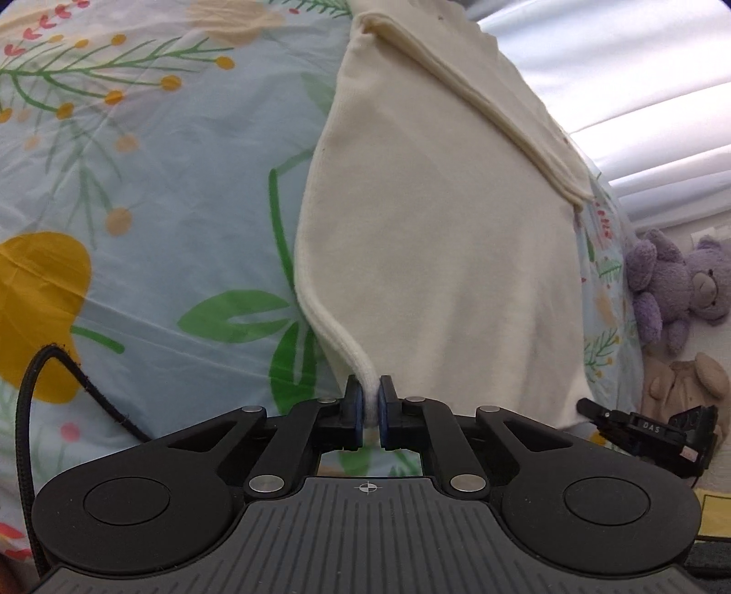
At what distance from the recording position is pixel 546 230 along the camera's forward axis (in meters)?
0.351

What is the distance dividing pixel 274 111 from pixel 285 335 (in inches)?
5.36

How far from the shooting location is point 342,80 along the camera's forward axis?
208mm

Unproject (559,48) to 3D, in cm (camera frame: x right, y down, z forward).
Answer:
(35.1, -46.0, 41.6)

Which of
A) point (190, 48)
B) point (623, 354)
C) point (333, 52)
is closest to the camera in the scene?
point (190, 48)

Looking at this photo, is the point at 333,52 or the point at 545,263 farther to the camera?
the point at 545,263

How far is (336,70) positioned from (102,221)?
0.200 m

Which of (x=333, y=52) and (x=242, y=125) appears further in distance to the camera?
(x=333, y=52)

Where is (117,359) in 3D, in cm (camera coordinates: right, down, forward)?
(-10.9, 2.5, 11.8)

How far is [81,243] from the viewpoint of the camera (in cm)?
11.3

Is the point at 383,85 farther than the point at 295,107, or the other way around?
the point at 383,85

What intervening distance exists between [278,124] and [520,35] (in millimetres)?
544

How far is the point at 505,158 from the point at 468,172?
90 millimetres

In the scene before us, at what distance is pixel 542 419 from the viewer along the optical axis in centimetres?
28.8

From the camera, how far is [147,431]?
4.73 inches

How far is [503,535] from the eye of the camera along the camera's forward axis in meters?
0.044

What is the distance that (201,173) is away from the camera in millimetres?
152

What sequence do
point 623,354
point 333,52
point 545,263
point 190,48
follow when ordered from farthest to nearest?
1. point 623,354
2. point 545,263
3. point 333,52
4. point 190,48

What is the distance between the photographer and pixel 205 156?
0.505 ft

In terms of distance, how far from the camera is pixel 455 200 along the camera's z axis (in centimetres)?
25.7

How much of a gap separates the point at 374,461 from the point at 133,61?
11.02 inches

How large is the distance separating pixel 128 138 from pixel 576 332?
46.3 centimetres

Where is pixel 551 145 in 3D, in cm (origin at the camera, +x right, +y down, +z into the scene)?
(27.2, -22.9, 41.1)
